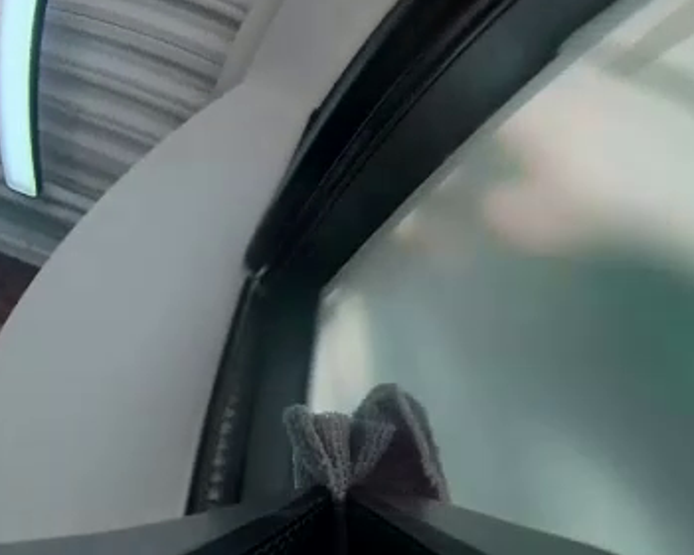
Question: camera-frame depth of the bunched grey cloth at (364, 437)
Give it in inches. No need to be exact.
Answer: 4in

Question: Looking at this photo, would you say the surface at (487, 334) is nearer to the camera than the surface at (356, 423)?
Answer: no

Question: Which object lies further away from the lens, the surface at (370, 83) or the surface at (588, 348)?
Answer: the surface at (370, 83)

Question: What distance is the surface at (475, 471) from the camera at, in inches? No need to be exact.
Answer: 5in

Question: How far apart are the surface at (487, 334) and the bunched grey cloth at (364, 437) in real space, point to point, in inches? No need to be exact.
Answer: 4in

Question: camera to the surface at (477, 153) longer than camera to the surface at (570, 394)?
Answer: yes

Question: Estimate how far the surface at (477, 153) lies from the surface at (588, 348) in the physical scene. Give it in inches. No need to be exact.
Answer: 8in

